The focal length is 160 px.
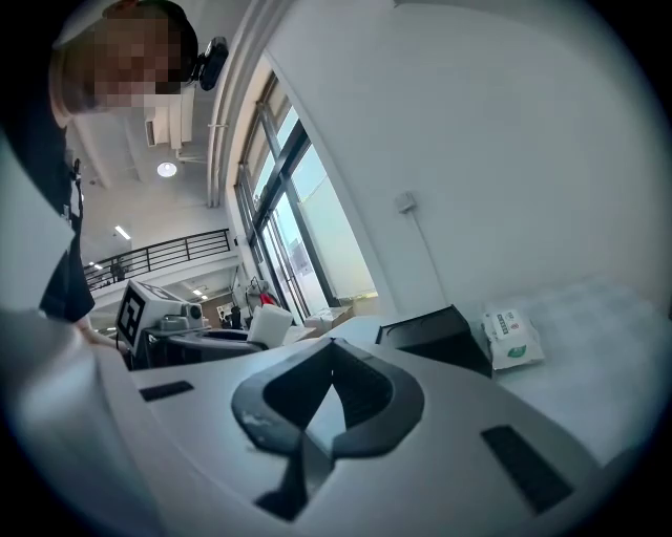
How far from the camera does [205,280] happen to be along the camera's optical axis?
4487mm

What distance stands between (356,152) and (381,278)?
76.4cm

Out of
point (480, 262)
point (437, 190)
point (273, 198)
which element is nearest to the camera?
point (480, 262)

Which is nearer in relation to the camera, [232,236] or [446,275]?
[446,275]

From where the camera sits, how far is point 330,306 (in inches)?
72.91

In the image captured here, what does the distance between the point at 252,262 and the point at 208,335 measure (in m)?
4.181

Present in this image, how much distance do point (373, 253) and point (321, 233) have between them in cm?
95.1

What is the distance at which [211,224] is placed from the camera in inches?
168.78

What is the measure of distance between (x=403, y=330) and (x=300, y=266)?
6.308ft

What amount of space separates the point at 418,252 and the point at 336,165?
29.54 inches

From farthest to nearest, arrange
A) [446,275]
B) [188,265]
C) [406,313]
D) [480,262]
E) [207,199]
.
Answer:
[207,199] > [188,265] > [406,313] > [446,275] > [480,262]

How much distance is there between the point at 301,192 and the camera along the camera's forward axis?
6.110 ft

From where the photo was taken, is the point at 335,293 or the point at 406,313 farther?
the point at 335,293

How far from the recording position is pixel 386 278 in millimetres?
903

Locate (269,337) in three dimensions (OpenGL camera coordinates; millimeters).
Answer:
(-66, -72, -142)

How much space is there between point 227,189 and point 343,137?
15.382 feet

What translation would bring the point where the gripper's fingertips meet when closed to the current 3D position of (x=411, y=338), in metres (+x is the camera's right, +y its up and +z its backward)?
(0.202, -0.140, -0.262)

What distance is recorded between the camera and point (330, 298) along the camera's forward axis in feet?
6.061

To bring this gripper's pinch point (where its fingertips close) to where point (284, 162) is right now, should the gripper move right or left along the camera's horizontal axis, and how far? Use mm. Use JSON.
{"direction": "left", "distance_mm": 654}

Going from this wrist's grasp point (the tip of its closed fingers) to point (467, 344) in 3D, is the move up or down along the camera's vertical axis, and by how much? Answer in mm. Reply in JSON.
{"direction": "down", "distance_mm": 132}

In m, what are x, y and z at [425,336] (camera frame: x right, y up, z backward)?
(0.223, -0.179, -0.344)

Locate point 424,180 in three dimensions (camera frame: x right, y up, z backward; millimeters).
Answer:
(404, 381, -620)

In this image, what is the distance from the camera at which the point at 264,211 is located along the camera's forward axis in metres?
2.582

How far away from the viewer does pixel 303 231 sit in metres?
1.900

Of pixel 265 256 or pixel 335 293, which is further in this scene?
pixel 265 256

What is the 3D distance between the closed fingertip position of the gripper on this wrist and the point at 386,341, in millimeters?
373

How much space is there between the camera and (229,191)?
3923mm
